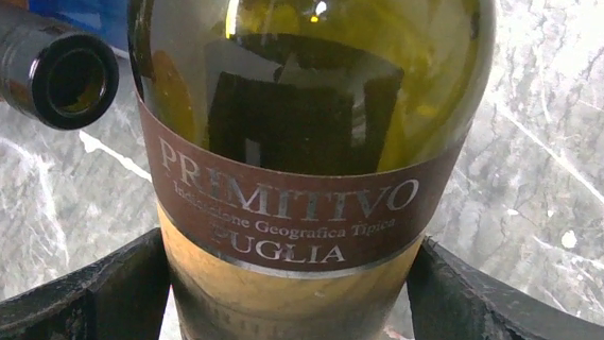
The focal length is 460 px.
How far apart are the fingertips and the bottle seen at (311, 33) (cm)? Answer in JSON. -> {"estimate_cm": 9.0}
